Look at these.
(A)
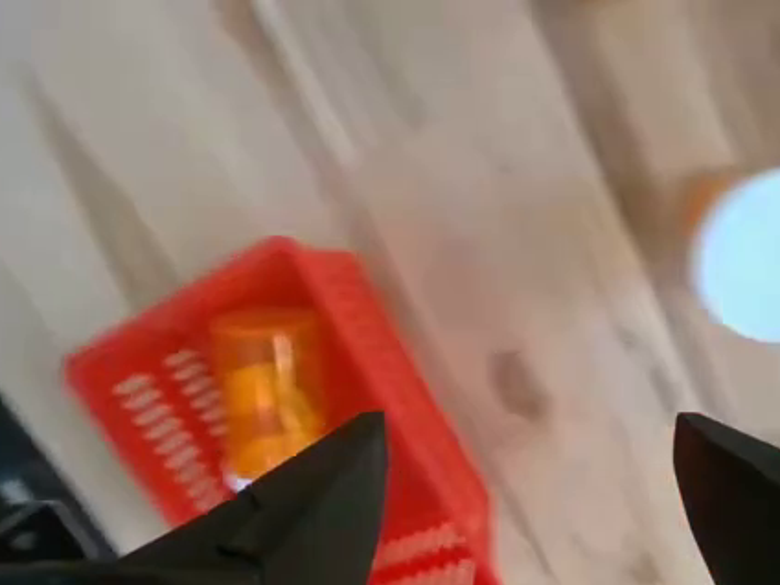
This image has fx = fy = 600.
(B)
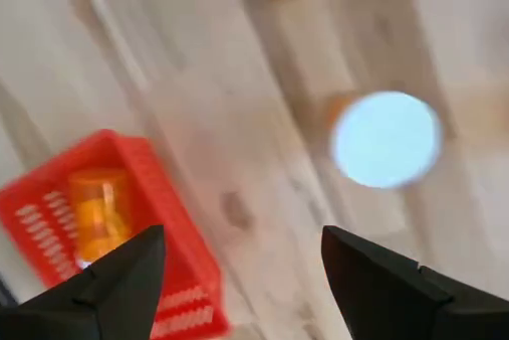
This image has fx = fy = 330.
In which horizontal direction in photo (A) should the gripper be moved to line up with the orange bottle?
left

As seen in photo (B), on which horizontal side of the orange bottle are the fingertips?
right

